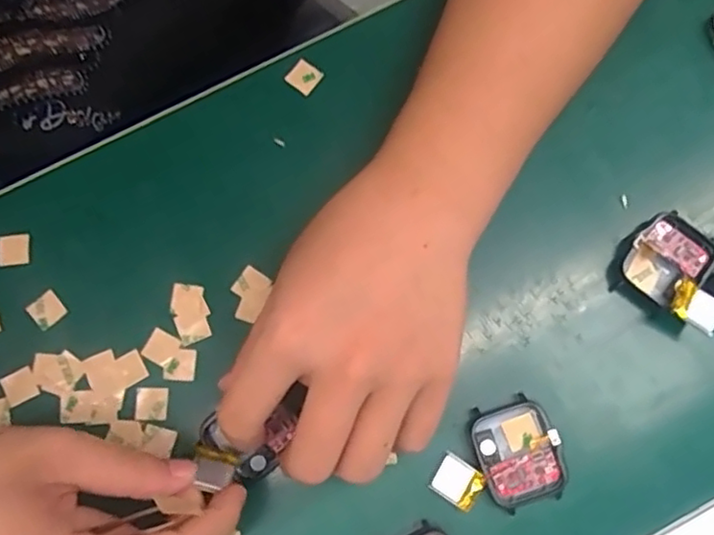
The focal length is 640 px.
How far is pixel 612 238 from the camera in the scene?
1.059 feet

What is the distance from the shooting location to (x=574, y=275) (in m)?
0.315

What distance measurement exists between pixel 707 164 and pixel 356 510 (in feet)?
0.812

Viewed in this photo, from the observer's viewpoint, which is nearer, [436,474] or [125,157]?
[436,474]

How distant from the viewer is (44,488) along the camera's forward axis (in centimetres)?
23.5

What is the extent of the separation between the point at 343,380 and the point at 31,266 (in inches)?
7.45

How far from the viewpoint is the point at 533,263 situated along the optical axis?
315mm

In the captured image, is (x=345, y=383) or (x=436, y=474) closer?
(x=345, y=383)

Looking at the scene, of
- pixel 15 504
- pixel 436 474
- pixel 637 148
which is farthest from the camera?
pixel 637 148

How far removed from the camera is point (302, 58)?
343mm

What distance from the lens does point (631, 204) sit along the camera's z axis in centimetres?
32.3

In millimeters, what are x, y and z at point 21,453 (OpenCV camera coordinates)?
(-126, 70, 239)

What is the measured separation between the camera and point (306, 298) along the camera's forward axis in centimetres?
24.1

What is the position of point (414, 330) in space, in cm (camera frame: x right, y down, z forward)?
(2.2, 2.4, 24.4)

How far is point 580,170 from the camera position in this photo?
32.9 cm

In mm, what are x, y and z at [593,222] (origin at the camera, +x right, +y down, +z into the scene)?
(121, -23, 324)

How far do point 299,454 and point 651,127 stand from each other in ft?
0.793

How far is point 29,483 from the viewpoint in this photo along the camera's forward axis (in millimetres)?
232

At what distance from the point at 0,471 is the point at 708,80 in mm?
379

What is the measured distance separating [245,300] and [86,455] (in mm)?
102

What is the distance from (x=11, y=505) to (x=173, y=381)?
97 mm

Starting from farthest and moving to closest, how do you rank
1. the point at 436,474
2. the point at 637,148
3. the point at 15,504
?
the point at 637,148
the point at 436,474
the point at 15,504
